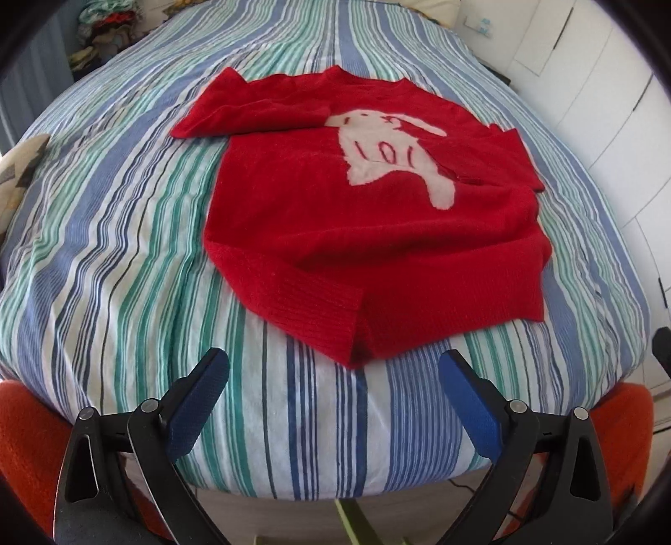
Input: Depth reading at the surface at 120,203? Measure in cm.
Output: 18.2 cm.
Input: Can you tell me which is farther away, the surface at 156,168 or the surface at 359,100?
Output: The surface at 359,100.
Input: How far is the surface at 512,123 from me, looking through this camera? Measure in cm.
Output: 42.0 cm.
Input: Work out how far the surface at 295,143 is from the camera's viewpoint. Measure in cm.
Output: 23.8 cm.
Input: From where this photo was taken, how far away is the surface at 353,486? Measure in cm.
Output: 12.2 cm.
